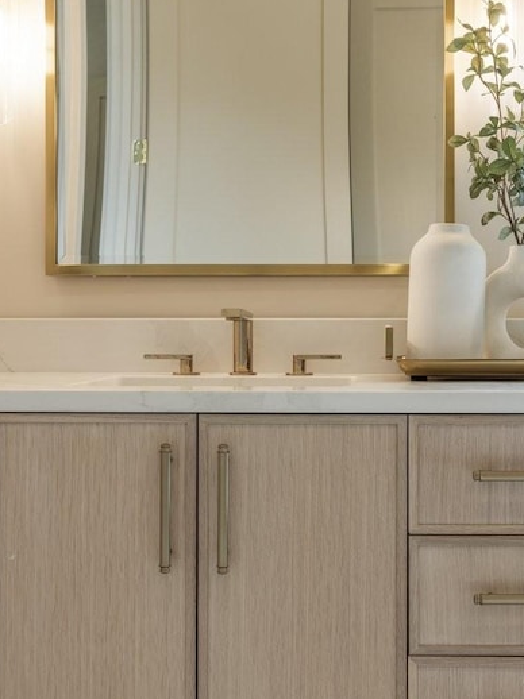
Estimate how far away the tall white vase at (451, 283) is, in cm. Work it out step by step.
Opposite edges: (449, 223), (444, 359)
True span ≈ 24.0 cm
Span in the image = √((449 - 444)² + (359 - 223)²) = 136 px
Focal length ≈ 1000 px
Depth = focal length × true span / span in the image = 1000 × 24.0 / 136 = 176.5 cm
